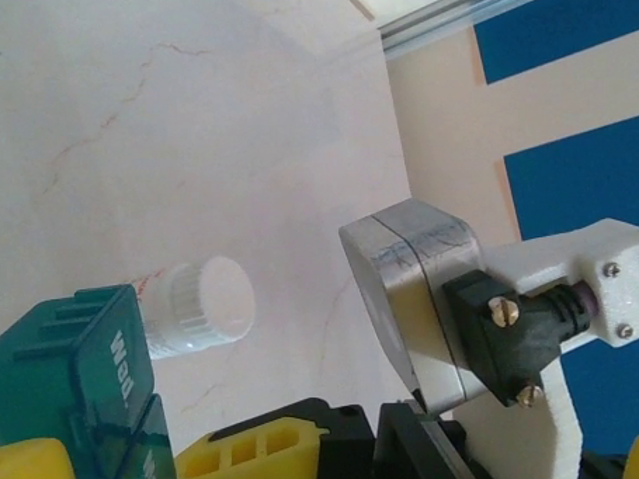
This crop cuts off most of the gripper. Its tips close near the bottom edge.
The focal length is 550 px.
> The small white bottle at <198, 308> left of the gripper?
Yes.
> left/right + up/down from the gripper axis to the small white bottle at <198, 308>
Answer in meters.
Left 0.065 m and down 0.055 m.
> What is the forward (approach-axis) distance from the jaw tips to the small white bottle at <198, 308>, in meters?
Approximately 0.144 m.
